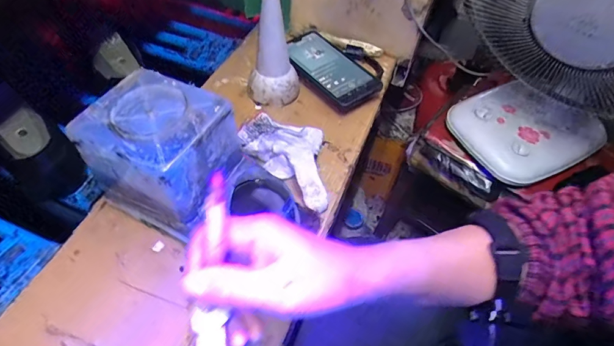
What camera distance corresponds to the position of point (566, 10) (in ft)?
1.47

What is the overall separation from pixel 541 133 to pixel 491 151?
0.349 ft

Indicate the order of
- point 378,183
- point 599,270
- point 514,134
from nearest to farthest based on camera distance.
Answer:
point 599,270 < point 514,134 < point 378,183

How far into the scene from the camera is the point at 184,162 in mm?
307

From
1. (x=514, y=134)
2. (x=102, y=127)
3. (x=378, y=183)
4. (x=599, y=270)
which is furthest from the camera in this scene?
(x=378, y=183)

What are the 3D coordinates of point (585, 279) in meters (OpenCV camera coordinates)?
(0.203, 0.077, 0.276)

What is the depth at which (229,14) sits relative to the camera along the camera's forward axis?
2.274ft

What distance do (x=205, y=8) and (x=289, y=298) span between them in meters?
0.63

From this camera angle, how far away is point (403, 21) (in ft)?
1.78

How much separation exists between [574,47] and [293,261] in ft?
1.57

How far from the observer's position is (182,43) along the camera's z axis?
0.63 metres

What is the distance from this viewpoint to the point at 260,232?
236mm

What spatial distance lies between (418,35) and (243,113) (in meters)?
0.28

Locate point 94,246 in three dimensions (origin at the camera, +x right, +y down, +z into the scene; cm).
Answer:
(-21.1, 7.3, 37.7)

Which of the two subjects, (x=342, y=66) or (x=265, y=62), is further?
(x=342, y=66)

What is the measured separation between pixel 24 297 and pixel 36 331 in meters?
0.04

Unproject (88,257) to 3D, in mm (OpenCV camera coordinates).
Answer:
(-214, 82, 371)

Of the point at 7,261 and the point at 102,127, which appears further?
the point at 7,261

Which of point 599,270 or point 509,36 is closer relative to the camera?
point 599,270

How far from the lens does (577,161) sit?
2.227 feet

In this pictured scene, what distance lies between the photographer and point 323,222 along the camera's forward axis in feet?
1.31

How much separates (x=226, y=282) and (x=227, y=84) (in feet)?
1.21

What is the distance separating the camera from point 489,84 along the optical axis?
87.3 centimetres
